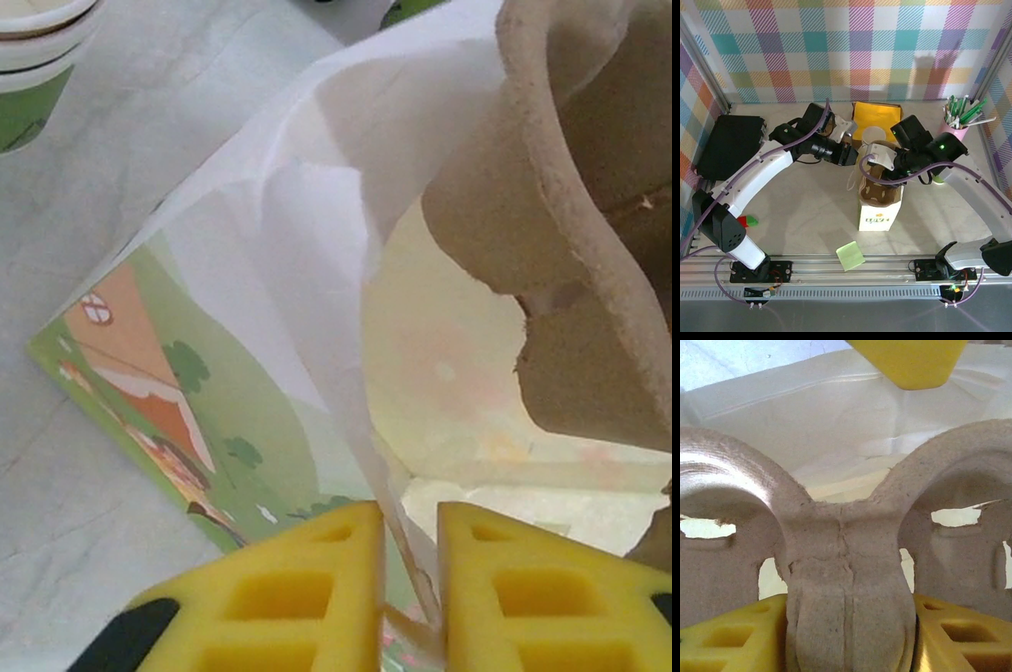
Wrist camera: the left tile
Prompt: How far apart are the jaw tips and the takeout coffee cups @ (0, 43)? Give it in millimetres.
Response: 188 millimetres, roughly.

